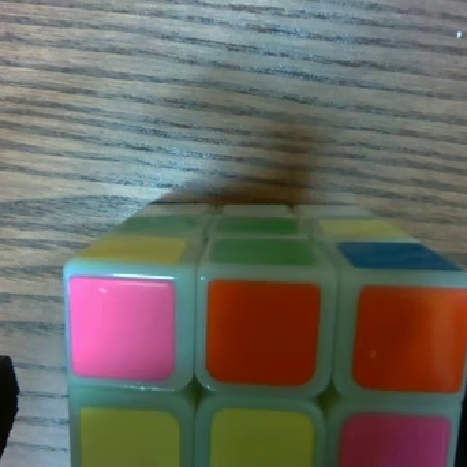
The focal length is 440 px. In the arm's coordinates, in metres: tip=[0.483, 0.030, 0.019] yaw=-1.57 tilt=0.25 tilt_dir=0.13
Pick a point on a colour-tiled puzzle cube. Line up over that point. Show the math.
Colour-tiled puzzle cube: pixel (269, 321)
Spot straight below the gripper: (221, 332)
Error right in the image: about 0.008 m
Error up in the image: about 0.027 m
Image right, in the arm's axes = (cos(yaw), sin(yaw)) = (cos(-1.57), sin(-1.57)) = (0.001, -1.000)
Image up, in the arm's axes = (-sin(yaw), cos(yaw)) = (1.000, 0.001)
Move = error right * image right + error up * image up = 0.008 * (0.001, -1.000) + 0.027 * (1.000, 0.001) = (0.027, -0.008) m
Goal = tip + move = (0.483, 0.030) + (0.027, -0.008) = (0.510, 0.022) m
Length of the move = sqrt(0.027^2 + (-0.008)^2) = 0.028 m
Lined up before the move (within 0.02 m)? 0.028 >= 0.02, so no
